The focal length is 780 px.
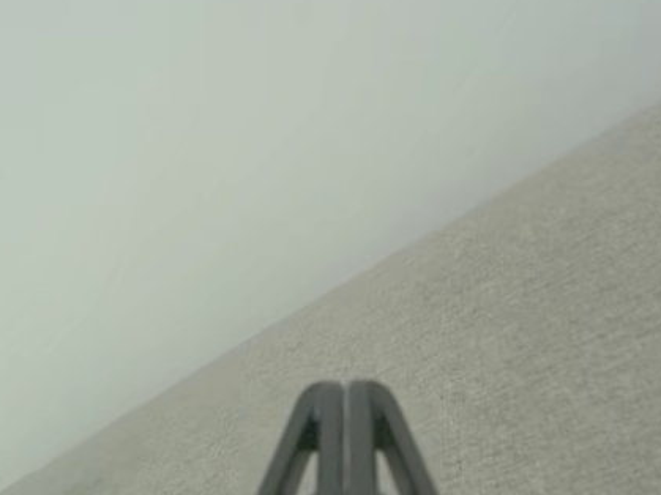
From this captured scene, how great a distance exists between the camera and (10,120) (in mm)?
669

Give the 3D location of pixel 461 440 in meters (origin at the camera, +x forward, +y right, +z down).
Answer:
(0.291, 0.051, 0.074)

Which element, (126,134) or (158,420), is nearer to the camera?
(158,420)

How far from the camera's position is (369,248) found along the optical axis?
686mm

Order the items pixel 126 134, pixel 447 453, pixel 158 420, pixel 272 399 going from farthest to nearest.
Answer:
pixel 126 134 → pixel 158 420 → pixel 272 399 → pixel 447 453

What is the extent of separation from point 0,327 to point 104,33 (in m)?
0.33

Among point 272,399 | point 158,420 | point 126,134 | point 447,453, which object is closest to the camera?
point 447,453

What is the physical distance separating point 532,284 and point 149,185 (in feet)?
1.39

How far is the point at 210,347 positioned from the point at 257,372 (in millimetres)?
300

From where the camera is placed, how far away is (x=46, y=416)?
2.764ft

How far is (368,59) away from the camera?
61.0 cm

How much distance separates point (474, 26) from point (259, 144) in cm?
19.0

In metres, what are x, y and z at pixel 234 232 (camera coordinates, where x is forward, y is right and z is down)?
(0.695, -0.085, -0.012)

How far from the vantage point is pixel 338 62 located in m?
0.61

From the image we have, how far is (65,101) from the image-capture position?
655 mm

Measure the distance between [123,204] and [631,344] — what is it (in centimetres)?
51.6

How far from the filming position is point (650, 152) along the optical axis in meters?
0.38

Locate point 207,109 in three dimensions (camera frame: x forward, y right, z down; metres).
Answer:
(0.645, -0.099, -0.109)

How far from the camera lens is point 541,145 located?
0.63m

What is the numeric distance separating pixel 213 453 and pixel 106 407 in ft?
1.47

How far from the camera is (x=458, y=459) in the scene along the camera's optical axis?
11.21 inches

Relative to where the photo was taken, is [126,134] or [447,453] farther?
[126,134]

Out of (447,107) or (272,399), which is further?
(447,107)
